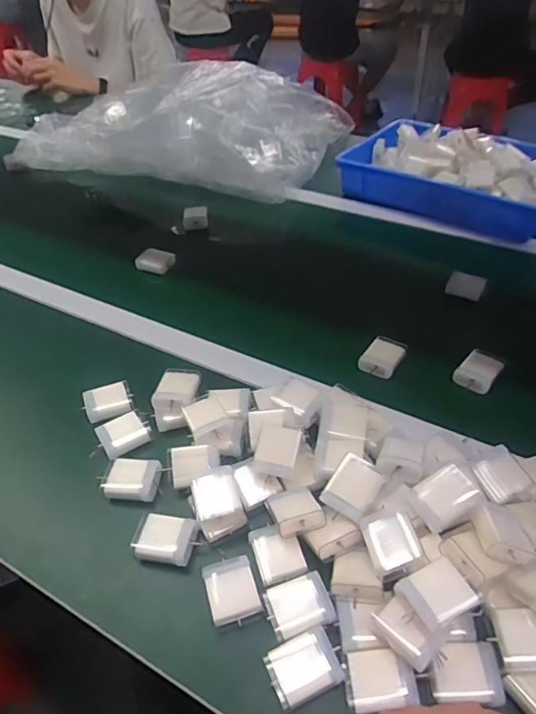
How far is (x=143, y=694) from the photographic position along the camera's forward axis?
1.429ft

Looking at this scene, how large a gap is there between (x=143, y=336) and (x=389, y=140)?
0.655 meters

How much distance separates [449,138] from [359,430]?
2.154 ft

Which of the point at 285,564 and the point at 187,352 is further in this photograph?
the point at 187,352

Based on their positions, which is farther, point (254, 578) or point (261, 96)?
point (261, 96)

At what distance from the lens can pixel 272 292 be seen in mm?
920

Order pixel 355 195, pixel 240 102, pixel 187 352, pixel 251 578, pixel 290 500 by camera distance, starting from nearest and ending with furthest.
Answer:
pixel 251 578 < pixel 290 500 < pixel 187 352 < pixel 355 195 < pixel 240 102

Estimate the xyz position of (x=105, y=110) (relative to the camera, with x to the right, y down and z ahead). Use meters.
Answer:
(-0.378, -0.568, 1.233)

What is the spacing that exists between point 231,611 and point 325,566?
3.37 inches

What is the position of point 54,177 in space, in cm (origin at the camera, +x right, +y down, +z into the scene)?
(-45.5, -37.9, 112.2)

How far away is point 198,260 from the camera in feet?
3.144

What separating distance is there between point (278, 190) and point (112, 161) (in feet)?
1.229

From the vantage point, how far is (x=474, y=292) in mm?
703

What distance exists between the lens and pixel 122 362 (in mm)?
677

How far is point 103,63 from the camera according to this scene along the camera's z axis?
167.8 cm

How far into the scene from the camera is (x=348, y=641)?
364 mm

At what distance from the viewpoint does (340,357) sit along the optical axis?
0.620 m

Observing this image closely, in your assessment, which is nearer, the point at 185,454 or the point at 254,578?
the point at 254,578

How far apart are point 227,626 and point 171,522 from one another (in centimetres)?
10.7

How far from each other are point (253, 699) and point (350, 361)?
1.239 feet

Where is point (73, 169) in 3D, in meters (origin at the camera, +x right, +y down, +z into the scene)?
(-0.406, -0.387, 1.097)

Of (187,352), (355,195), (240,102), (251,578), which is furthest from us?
(240,102)

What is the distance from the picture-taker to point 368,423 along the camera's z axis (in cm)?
49.9
